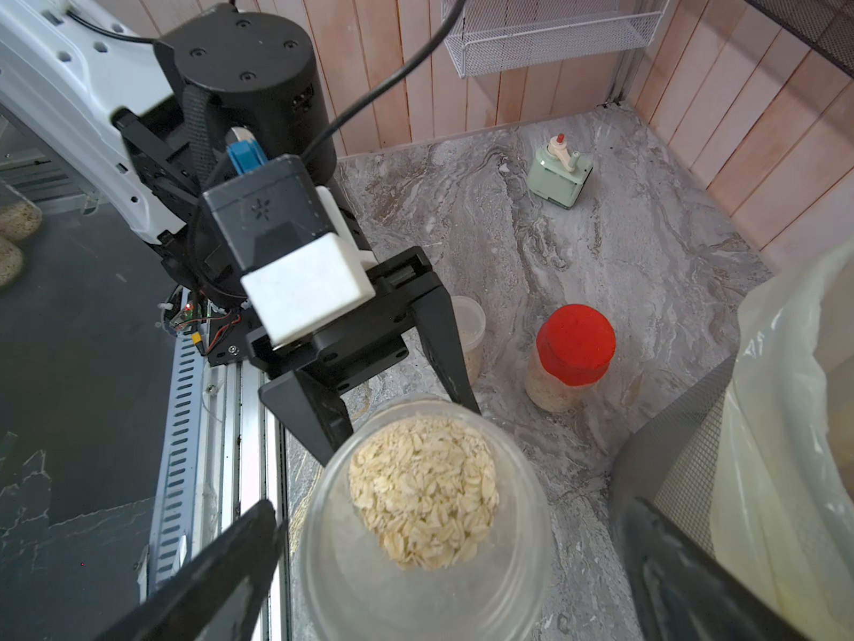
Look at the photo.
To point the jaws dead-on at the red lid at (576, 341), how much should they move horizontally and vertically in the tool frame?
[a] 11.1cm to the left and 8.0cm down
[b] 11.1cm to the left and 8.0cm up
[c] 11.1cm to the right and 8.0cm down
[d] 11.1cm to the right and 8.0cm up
[c] 11.1cm to the right and 8.0cm down
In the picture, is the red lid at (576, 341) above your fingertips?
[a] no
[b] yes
[b] yes
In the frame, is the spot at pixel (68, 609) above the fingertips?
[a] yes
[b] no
[b] no
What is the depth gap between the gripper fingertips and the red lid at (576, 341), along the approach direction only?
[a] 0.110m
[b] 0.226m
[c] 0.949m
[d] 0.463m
[b] 0.226m
